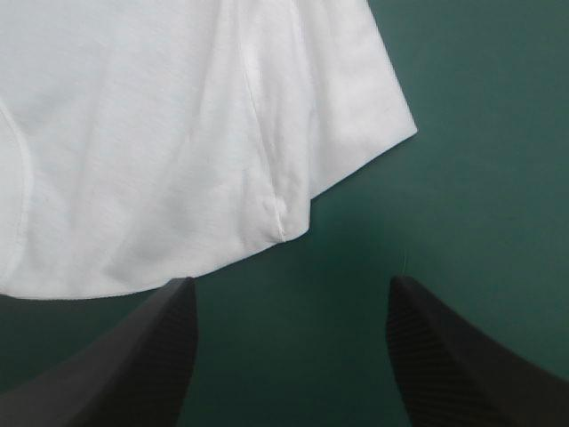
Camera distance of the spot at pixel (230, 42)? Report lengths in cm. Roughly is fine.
25 cm.
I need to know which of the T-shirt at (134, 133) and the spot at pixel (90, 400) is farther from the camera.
The T-shirt at (134, 133).
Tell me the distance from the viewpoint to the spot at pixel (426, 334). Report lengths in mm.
93 mm.
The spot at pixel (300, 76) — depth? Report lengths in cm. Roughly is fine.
24 cm.
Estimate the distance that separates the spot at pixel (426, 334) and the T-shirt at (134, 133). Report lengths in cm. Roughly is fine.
20 cm.
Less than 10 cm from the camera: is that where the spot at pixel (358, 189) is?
Nope.
